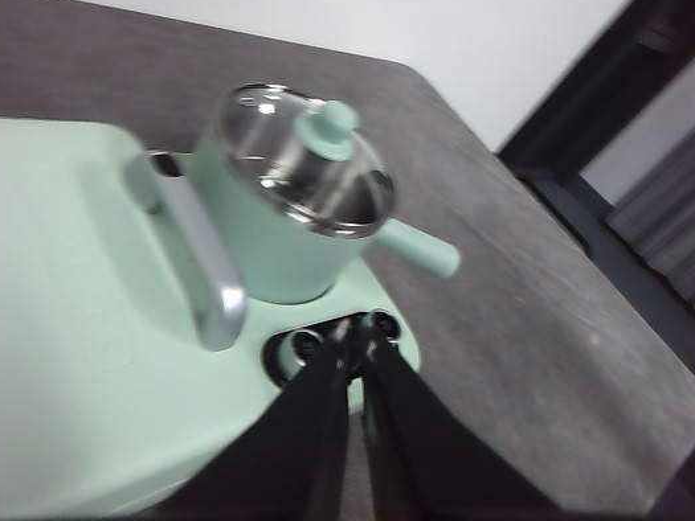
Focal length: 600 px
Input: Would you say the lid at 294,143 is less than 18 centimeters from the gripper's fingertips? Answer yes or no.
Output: No.
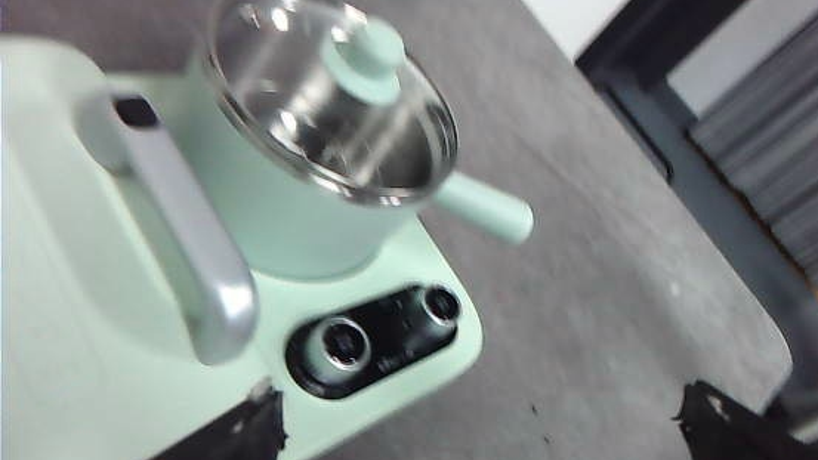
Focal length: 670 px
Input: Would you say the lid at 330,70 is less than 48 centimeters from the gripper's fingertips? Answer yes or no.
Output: Yes.
